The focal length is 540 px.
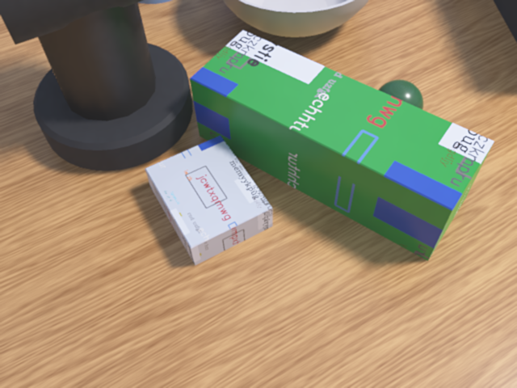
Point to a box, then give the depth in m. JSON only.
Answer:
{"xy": [209, 199], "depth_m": 0.410}

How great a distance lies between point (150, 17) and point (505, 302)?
1.446 feet

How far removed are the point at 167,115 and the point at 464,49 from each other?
30.4 cm

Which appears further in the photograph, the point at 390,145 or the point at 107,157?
the point at 107,157

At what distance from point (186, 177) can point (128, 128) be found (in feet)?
0.222

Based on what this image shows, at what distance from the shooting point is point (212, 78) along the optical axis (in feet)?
1.392

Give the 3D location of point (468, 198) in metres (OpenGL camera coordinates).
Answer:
(0.169, -0.004, -0.436)

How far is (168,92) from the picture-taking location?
46.6cm

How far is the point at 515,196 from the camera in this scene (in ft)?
1.431

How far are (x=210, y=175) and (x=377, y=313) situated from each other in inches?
6.34

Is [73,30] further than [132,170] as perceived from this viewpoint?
No

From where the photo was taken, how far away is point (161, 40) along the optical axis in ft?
1.837

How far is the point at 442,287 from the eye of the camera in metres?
0.393

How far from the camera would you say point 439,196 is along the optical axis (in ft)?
1.162

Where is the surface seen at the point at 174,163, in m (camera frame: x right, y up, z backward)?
(-0.067, 0.024, -0.430)

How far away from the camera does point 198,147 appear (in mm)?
439

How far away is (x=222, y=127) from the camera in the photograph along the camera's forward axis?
44.7 centimetres

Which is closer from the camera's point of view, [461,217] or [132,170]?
[461,217]
